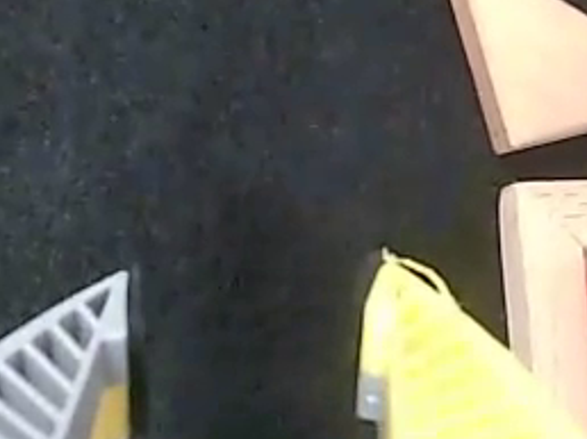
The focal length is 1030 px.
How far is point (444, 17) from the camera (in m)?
0.165
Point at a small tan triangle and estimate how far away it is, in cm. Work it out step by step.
Location: (560, 78)
Edge pixels: (503, 150), (584, 13)
Apparent size = sqrt((584 - 503)^2 + (150 - 13)^2) = 159 px
Real size ≈ 2.4 cm
Distance from the camera = focal length * real size / apparent size = 1030 * 2.4 / 159 = 15.5 cm
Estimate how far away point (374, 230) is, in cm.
15.7
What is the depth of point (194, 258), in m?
0.155
